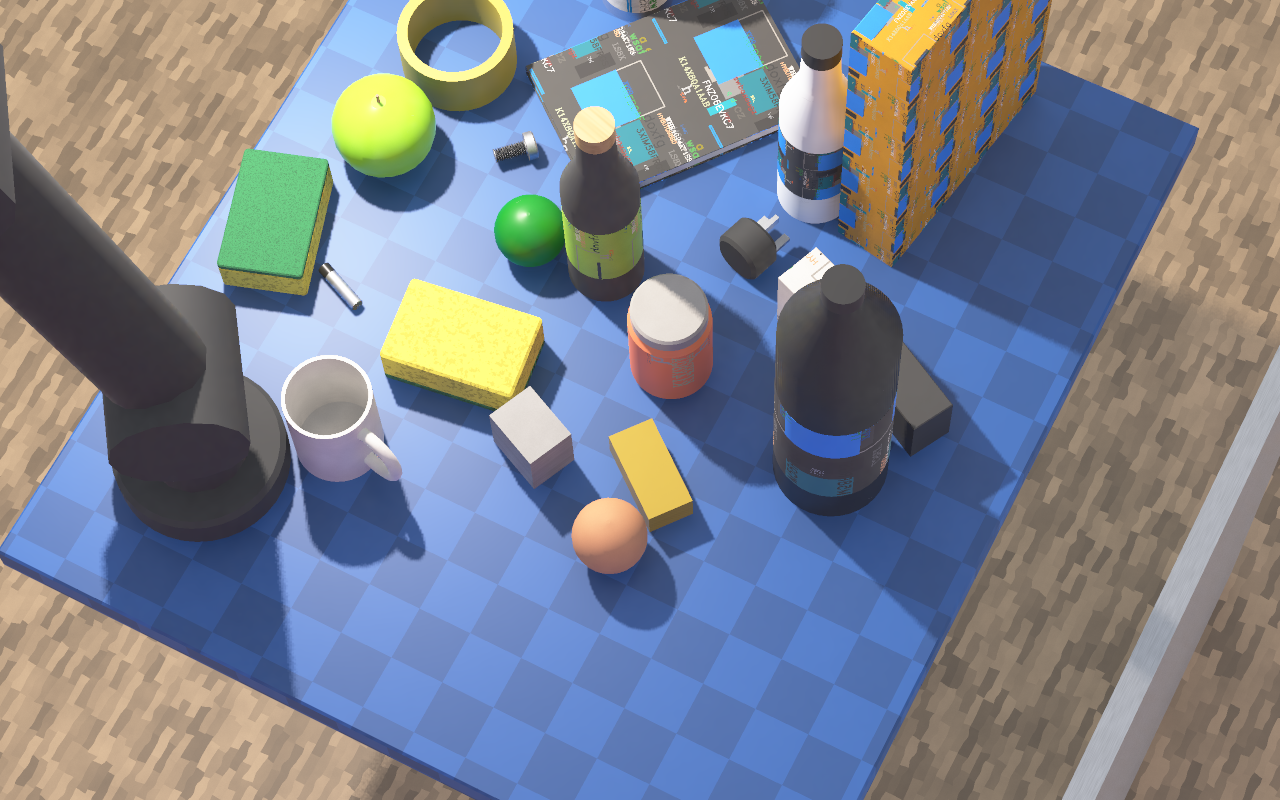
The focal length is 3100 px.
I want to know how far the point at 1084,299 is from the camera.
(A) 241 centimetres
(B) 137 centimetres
A
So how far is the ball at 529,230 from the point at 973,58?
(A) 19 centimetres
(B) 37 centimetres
B
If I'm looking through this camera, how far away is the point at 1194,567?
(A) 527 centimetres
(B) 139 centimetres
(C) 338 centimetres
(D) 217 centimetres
D
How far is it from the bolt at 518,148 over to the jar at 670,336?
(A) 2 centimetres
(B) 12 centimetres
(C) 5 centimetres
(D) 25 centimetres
D
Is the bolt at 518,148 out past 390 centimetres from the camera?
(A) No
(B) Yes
A
